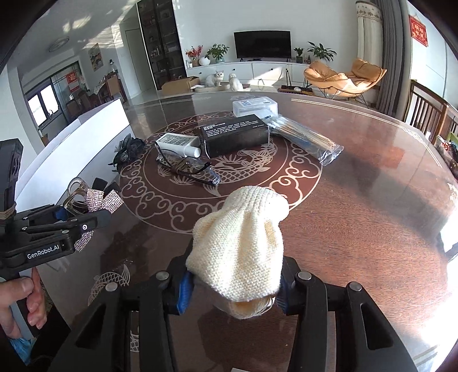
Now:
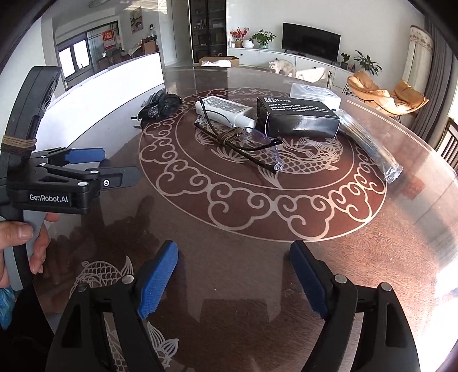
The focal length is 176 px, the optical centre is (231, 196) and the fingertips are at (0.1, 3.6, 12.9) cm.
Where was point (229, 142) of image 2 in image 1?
[181, 170]
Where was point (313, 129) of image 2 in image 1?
[246, 141]
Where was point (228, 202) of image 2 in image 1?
[183, 214]
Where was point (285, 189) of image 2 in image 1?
[223, 196]
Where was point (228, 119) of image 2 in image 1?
[177, 153]
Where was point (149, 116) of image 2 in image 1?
[122, 161]
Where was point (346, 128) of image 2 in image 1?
[279, 130]
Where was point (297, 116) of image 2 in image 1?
[229, 135]
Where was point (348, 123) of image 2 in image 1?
[280, 125]
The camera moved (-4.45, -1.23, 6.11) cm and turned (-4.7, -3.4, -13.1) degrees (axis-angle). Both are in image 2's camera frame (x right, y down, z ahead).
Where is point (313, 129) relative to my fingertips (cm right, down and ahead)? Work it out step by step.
Match in image 1: (246, 141)
Lens distortion: too large to triangulate
Depth ~ 19.4 cm
Right of the camera ~ 10.3 cm
Down from the camera ~ -8.5 cm
Offset = (right, down, depth) - fingertips = (10.3, -8.5, 19.4) - (0.1, 3.6, 12.9) = (10.2, -12.1, 6.5) cm
If I closed now, would that point be between the fingertips? no
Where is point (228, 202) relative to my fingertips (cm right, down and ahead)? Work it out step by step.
Match in image 1: (183, 214)
Lens distortion: small
Corrected for the turn = (183, 214) rotated by (4.7, 3.4, 13.1) degrees = (193, 190)
Disparity in x = 193 - 228 = -35 px
Pixels from centre = 193 - 231 = -38 px
Depth = (focal length * move right - pixels from centre * move ahead) / disparity = (176 * (-4.45) - (-38) * 6.11) / (-35) = (-783.2 - (-232.18)) / (-35) = -551.02 / (-35) = 15.7 cm
Right of the camera = (x - centre x) * depth / focal length = (228 - 231) * 15.7 / 176 = -0.3 cm
Down from the camera = (y - centre y) * depth / focal length = (202 - 196) * 15.7 / 176 = 0.5 cm
Offset = (right, down, depth) - fingertips = (-0.3, 0.5, 15.7) - (0.1, 3.6, 12.9) = (-0.4, -3.1, 2.8) cm
If I closed now, would that point be between the fingertips? no
